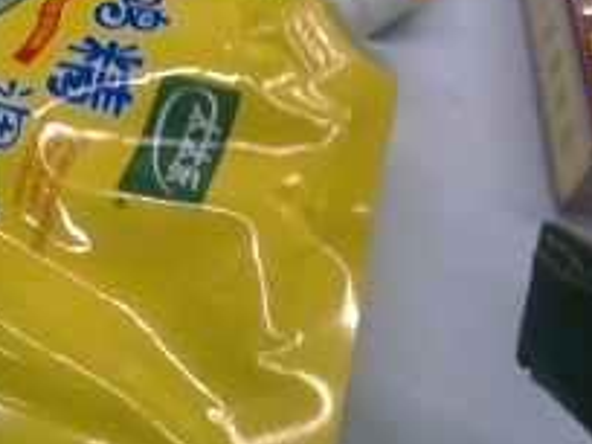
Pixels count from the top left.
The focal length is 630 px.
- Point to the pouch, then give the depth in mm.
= (x=143, y=198), 140 mm
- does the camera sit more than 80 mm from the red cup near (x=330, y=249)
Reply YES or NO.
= Red cup not found.
